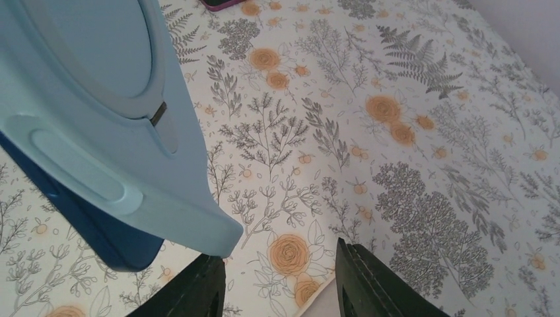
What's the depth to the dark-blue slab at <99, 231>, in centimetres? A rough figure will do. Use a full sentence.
The dark-blue slab at <99, 231> has a depth from the camera of 8 centimetres.
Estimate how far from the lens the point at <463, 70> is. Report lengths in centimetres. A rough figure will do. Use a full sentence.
The distance from the camera to the point at <463, 70> is 41 centimetres.
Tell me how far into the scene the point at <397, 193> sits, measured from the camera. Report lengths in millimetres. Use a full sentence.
The point at <397, 193> is at a depth of 315 millimetres.
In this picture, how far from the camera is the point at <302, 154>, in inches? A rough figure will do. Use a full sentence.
The point at <302, 154> appears at a camera distance of 13 inches.
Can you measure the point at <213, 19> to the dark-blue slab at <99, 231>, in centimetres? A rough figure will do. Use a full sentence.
Measured in 3D, the distance from the point at <213, 19> to the dark-blue slab at <99, 231> is 41 centimetres.
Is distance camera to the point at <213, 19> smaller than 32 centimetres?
No.
